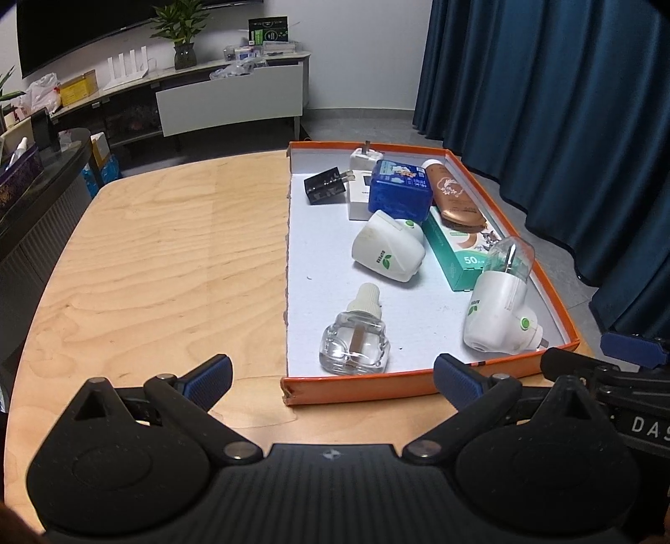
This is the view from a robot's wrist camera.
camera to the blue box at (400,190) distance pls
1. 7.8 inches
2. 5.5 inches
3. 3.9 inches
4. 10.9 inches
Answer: 4.
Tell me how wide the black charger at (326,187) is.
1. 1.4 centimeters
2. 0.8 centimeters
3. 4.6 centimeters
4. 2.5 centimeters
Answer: 3.
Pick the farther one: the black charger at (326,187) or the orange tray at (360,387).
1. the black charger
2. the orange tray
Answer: 1.
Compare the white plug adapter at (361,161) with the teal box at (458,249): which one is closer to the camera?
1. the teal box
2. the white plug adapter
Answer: 1.
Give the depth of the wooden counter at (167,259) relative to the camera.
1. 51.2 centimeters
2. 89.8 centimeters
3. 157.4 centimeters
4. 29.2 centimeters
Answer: 4.
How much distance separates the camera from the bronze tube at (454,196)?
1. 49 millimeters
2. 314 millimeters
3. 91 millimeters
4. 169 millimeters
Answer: 2.
